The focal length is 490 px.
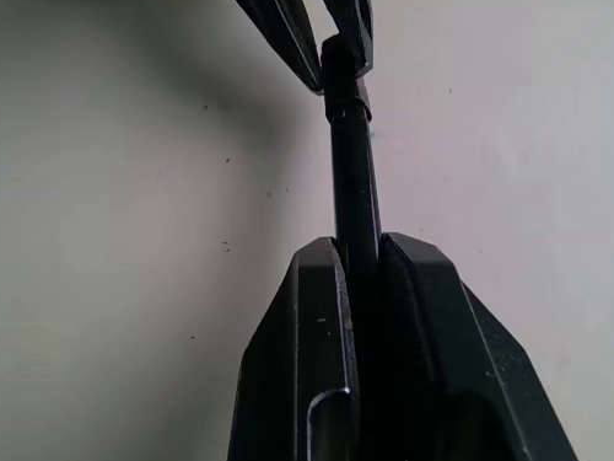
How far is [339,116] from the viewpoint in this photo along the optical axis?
115mm

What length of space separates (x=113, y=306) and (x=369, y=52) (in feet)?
0.30

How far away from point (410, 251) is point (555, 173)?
0.08 m

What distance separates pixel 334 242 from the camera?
0.10 metres

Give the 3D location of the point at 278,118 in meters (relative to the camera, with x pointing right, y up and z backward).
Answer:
(-0.009, 0.033, -0.143)

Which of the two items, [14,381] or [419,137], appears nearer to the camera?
[14,381]

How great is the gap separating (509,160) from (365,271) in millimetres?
76

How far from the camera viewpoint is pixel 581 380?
113mm

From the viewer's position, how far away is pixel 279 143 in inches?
5.48

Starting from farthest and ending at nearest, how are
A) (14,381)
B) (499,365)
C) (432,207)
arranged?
(432,207) → (14,381) → (499,365)

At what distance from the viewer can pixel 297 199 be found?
0.13 metres

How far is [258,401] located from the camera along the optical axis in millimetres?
60

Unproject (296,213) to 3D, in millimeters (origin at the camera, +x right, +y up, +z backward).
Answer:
(-3, 5, -129)

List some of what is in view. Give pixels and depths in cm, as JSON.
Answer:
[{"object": "thin black marker", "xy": [354, 181], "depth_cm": 10.1}]

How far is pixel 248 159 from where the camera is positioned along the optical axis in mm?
137

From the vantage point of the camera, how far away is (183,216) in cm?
12.7

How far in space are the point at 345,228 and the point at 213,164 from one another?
56 mm

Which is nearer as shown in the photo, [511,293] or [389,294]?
[389,294]
